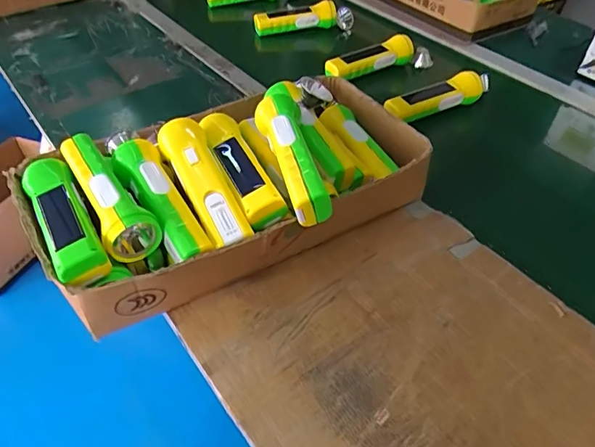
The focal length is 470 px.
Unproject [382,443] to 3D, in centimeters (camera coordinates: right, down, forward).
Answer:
(7.0, 18.1, 38.9)

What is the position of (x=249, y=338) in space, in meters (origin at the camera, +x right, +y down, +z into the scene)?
(-0.046, 0.112, 0.457)

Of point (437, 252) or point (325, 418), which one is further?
point (437, 252)

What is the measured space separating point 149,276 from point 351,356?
20.0 centimetres

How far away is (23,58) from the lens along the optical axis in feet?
2.798

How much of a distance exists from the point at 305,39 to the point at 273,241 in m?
0.670

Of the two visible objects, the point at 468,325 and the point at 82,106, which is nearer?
the point at 468,325

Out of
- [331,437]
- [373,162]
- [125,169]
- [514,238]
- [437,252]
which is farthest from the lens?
[514,238]

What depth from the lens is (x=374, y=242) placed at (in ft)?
1.779

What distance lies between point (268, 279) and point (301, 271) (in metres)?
0.036

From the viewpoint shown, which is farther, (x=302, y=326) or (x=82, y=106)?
(x=82, y=106)

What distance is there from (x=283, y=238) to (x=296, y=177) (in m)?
0.068

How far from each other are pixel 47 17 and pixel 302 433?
93.9 cm

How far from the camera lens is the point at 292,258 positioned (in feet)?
1.710

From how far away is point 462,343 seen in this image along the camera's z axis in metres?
0.453

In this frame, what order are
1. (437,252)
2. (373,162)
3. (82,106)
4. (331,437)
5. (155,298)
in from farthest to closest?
(82,106), (373,162), (437,252), (155,298), (331,437)

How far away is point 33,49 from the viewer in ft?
2.829

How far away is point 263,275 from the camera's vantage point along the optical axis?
0.510 m

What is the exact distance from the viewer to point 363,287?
0.498m

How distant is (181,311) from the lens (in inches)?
18.57

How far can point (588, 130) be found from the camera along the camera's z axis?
0.884 meters

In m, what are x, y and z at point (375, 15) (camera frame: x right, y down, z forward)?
(0.185, -0.492, 1.114)

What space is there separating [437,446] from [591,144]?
0.742 metres
